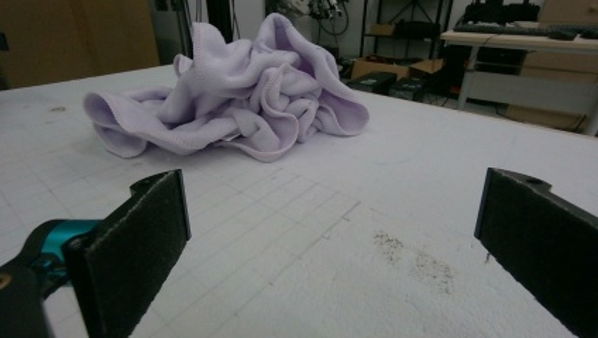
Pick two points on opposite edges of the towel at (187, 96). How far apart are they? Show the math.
True size ≈ 23.6 cm
Edges: (85, 108), (339, 80)
Apparent size = √((339 - 85)² + (108 - 80)²) = 256 px
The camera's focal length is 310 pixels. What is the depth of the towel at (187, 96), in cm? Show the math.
Distance = focal length × true size / apparent size = 310 × 23.6 / 256 = 28.6 cm
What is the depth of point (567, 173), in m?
0.255
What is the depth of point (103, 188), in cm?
23.8
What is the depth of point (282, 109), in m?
0.293
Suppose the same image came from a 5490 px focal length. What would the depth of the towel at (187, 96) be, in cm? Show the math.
Distance = focal length × true size / apparent size = 5490 × 23.6 / 256 = 506.1 cm
